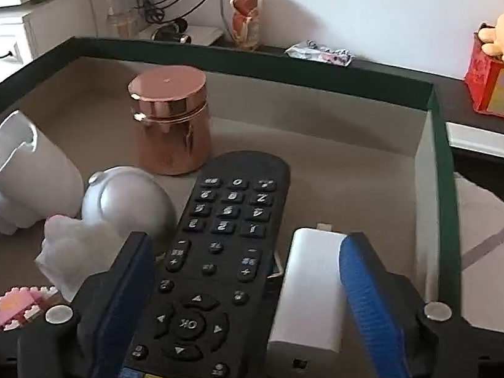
Someone directly behind the camera, looking where it looks, wants to face the copper jar. Should they turn left or right? Left.
If the robot exchanged the positions of the copper jar and the white charger, would the copper jar appear on the left or right of the white charger? Right.
